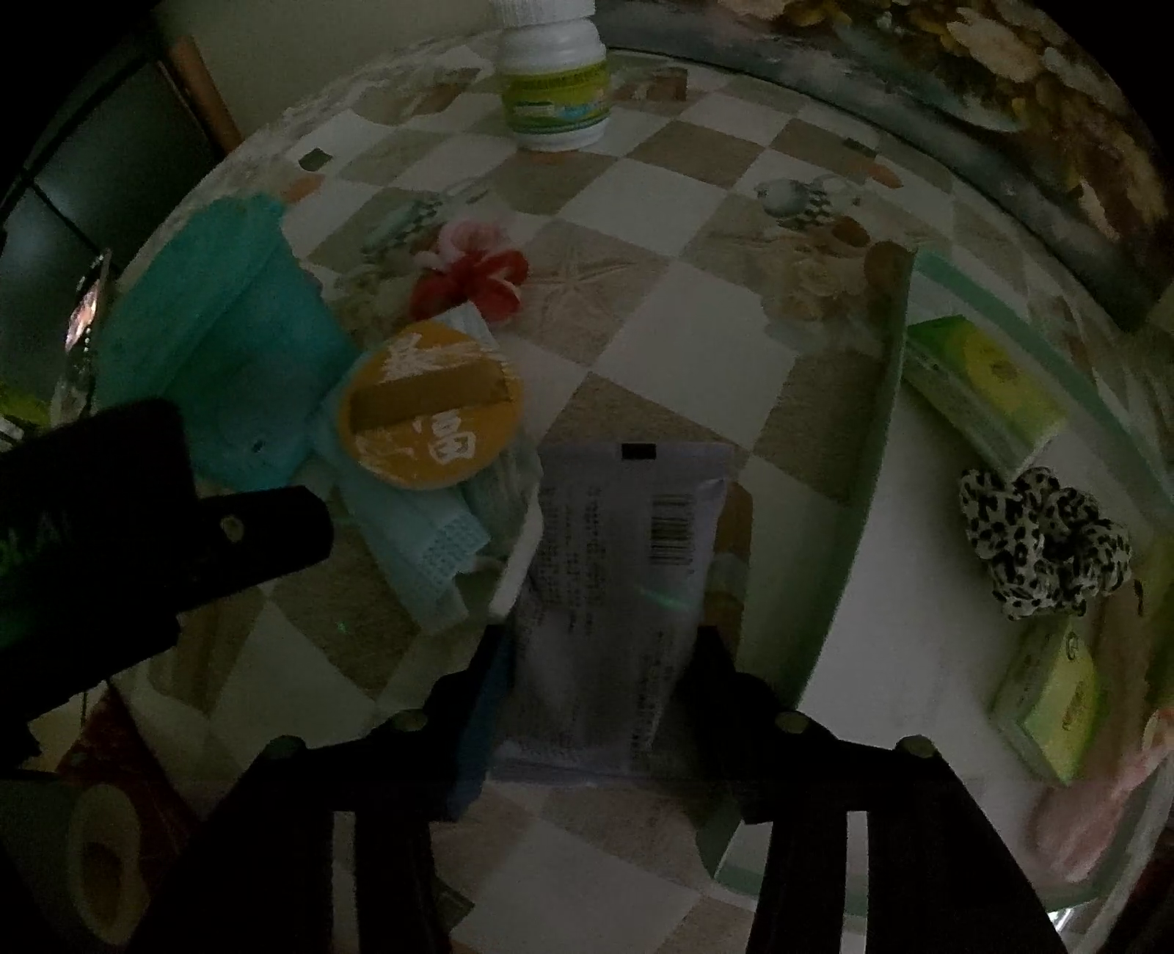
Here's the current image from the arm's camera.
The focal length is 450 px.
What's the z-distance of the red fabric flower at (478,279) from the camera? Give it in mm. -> 144mm
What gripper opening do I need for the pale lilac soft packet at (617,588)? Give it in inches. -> 1.9in
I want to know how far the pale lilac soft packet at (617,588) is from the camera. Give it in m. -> 0.114m
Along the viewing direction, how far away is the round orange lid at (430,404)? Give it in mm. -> 112mm
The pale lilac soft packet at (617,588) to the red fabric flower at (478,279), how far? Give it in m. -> 0.119m
